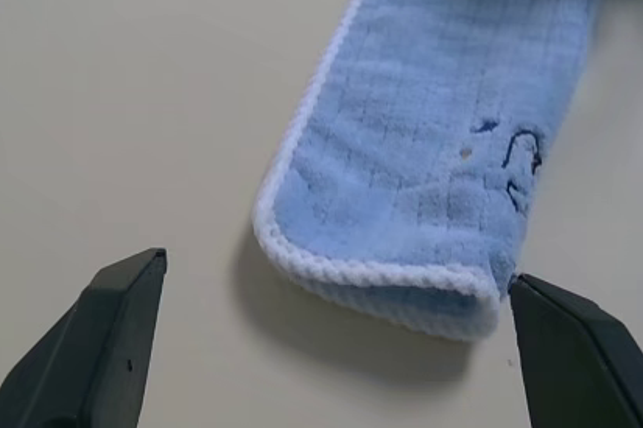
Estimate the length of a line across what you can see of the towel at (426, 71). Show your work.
True size ~ 11.1 cm
Opposite edges: (332, 39), (562, 117)
Apparent size = sqrt((562 - 332)**2 + (117 - 39)**2) = 243 px
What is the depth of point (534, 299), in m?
0.11
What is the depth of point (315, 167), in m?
0.25
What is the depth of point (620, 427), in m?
0.08
